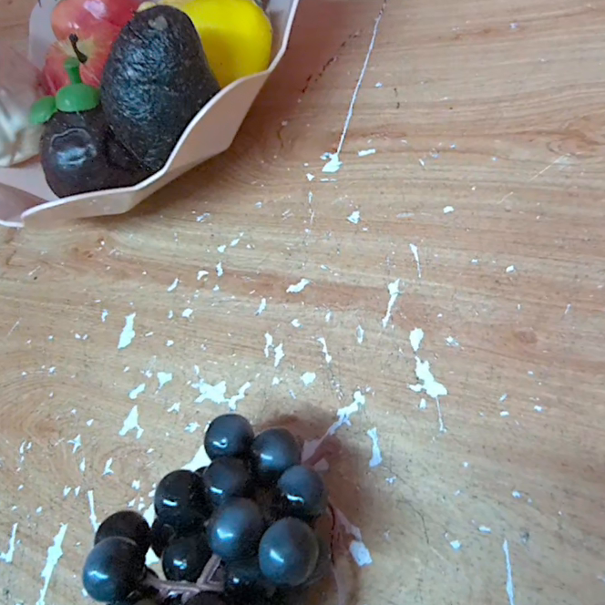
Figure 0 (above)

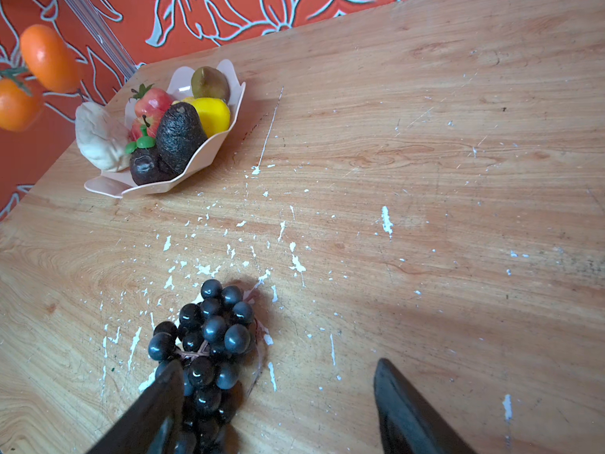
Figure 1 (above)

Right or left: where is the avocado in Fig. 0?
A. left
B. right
A. left
